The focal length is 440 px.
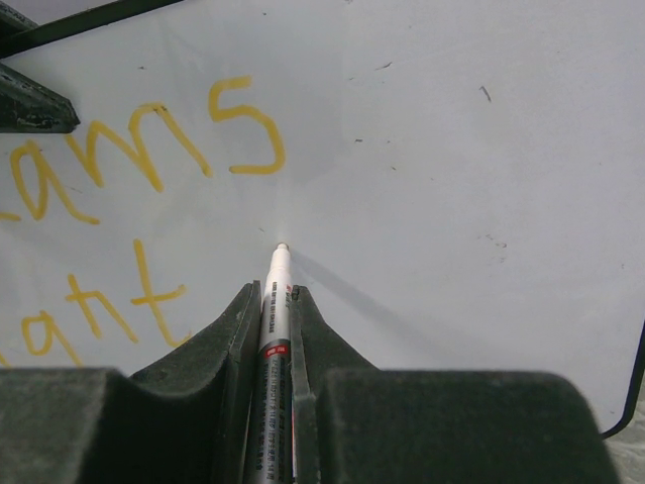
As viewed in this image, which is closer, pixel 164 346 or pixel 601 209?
pixel 601 209

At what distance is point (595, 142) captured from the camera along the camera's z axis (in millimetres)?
175

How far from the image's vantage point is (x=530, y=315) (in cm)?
22.2

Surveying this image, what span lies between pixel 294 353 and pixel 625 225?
17.5cm

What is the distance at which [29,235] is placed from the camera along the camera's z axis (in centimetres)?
18.8

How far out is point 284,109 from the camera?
0.533 feet

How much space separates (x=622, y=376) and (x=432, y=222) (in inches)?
6.13

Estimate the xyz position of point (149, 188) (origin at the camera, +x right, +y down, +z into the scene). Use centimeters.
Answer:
(-7.2, -2.2, 17.8)

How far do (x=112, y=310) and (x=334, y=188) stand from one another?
0.128m

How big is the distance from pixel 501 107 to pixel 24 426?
17.3 centimetres

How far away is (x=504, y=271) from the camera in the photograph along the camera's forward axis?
0.679 feet

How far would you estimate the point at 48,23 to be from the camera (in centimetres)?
14.2

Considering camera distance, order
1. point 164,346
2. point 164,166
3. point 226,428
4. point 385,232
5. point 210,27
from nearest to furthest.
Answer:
1. point 226,428
2. point 210,27
3. point 164,166
4. point 385,232
5. point 164,346

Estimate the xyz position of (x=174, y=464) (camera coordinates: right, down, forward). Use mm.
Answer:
(-18, 28, 53)

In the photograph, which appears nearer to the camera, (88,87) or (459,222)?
(88,87)

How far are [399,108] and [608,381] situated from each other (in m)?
0.202

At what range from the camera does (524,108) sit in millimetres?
166

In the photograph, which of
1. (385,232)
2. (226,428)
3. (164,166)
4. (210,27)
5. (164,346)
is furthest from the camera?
(164,346)

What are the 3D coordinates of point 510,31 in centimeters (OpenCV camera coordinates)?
(6.3, -7.1, 15.1)

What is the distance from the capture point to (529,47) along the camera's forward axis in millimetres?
155

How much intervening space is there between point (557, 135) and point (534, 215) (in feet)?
0.115

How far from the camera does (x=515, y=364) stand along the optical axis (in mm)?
241

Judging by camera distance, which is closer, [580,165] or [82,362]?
[580,165]
